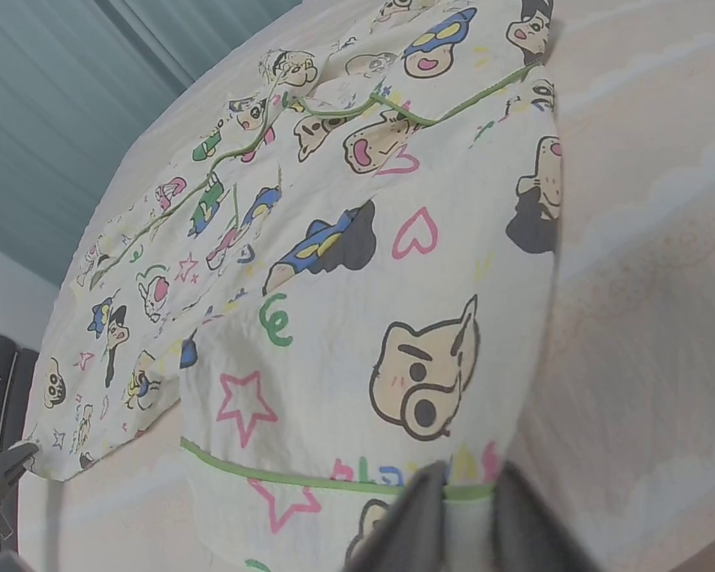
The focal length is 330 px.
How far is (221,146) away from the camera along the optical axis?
1.004ft

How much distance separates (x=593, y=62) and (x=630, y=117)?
0.060m

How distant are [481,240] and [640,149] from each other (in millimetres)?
78

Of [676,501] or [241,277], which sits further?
[241,277]

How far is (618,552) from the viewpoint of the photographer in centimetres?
4.7

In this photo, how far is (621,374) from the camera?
0.065 meters

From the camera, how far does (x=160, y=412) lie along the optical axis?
179 millimetres

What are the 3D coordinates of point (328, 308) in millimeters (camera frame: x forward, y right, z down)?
(128, -11, 8)

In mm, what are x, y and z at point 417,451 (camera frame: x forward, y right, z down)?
(89, 15, 48)

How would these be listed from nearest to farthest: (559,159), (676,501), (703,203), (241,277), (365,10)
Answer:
(676,501)
(703,203)
(559,159)
(241,277)
(365,10)

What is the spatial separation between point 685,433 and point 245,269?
0.191 meters

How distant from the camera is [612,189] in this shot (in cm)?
9.2

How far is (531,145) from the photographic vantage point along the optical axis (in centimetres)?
11.5

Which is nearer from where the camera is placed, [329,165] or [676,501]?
[676,501]

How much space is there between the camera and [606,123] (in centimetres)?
10.7

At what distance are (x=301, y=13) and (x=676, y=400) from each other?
1030 millimetres

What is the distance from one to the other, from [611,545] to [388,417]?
7.0 cm

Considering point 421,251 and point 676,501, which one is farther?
point 421,251

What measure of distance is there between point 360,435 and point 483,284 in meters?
0.062

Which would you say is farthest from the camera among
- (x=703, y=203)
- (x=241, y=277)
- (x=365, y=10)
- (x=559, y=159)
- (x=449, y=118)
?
(x=365, y=10)

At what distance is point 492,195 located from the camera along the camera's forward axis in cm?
11.0

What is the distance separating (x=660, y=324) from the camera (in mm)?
64

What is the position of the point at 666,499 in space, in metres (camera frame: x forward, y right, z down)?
(0.045, 0.068, 0.052)
